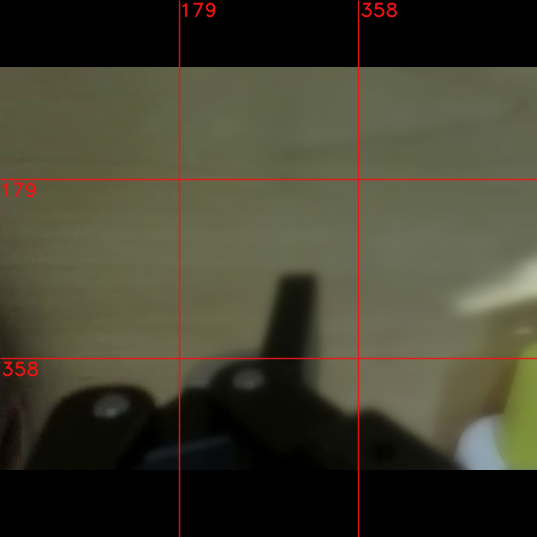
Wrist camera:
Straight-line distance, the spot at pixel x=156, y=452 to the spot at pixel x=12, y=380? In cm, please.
11
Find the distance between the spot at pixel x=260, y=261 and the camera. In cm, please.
19
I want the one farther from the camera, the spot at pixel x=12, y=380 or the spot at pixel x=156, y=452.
spot at pixel x=12, y=380
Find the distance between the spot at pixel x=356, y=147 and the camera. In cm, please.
18
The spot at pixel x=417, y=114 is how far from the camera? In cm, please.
17
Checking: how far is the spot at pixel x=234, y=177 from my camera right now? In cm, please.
18
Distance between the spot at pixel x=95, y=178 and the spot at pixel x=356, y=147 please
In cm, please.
6
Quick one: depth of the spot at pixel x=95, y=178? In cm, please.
19
